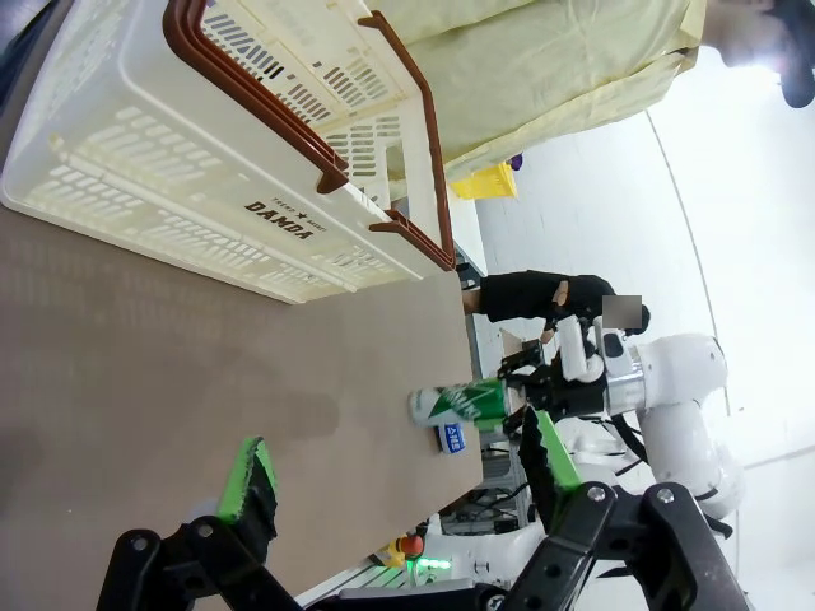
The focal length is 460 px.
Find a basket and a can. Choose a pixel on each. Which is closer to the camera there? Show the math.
Basket: at (187, 130), depth ≈ 21.1 cm
Can: at (471, 401), depth ≈ 59.9 cm
Depths: 21.1 < 59.9
Closer to the camera: basket
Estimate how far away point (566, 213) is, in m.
4.55
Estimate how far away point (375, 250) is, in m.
0.40
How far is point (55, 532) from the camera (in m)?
0.22
